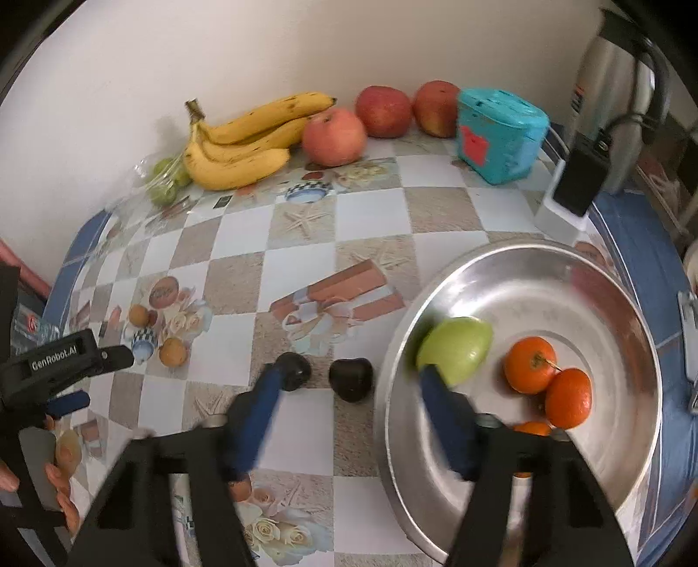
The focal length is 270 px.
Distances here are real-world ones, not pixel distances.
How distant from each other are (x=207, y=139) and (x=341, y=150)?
219mm

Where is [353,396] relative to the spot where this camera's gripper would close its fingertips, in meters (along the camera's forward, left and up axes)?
(0.029, -0.002, -0.023)

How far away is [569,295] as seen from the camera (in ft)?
0.53

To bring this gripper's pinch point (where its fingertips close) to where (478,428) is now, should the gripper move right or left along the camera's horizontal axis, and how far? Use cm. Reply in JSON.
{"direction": "right", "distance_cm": 3.8}

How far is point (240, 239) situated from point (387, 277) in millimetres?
157

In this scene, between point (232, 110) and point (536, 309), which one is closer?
point (536, 309)

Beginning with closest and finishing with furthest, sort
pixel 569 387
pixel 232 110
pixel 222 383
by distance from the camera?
pixel 569 387 < pixel 222 383 < pixel 232 110

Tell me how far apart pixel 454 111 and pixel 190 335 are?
0.38 meters

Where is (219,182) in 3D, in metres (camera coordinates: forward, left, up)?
(0.290, 0.165, 0.149)

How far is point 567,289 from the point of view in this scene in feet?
0.53

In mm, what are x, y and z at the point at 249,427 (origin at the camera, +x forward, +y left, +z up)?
(72, 30, -39)

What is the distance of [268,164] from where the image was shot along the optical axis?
27.5 cm

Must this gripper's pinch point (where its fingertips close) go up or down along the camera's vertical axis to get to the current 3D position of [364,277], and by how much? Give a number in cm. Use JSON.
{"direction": "up", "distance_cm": 5.4}

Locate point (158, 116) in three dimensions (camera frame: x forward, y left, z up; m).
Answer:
(0.300, 0.338, 0.327)

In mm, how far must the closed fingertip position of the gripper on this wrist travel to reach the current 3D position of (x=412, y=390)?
50

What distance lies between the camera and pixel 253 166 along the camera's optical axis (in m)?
0.28

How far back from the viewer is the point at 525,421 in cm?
14.0

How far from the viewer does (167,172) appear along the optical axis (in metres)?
0.29

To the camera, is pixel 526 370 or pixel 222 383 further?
pixel 222 383

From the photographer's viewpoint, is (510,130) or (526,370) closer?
(526,370)

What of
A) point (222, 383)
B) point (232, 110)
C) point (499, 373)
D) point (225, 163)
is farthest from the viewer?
point (232, 110)

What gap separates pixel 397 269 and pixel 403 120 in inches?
8.24

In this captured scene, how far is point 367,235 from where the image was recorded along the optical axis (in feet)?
0.75

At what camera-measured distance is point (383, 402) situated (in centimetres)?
13.7

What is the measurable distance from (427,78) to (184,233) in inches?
15.89

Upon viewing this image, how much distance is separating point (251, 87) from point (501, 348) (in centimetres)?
45.7

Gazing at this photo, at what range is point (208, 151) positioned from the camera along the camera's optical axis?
29.8 cm
